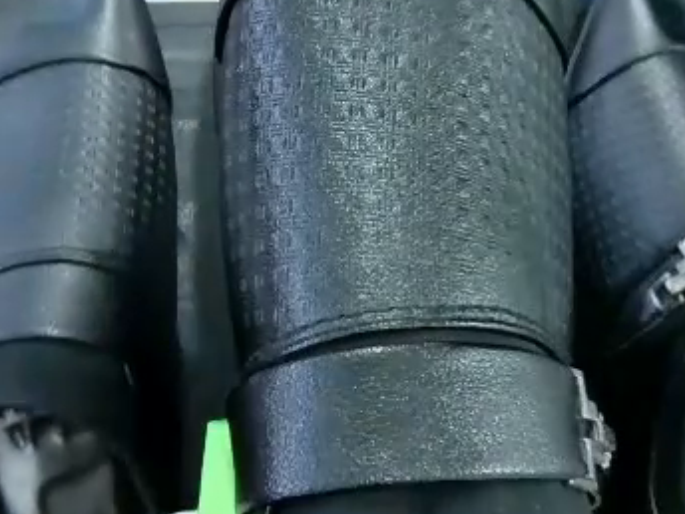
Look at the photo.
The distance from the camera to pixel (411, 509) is 9.5 cm.
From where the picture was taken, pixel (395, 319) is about 10.5 cm away.
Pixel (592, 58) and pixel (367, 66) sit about 17.3 cm from each other.
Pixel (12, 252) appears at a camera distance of 17.3 cm.
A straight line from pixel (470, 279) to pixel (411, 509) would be 3.6 cm long.
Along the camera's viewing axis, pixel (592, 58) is 25.8 cm out.
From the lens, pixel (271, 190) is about 11.7 cm away.
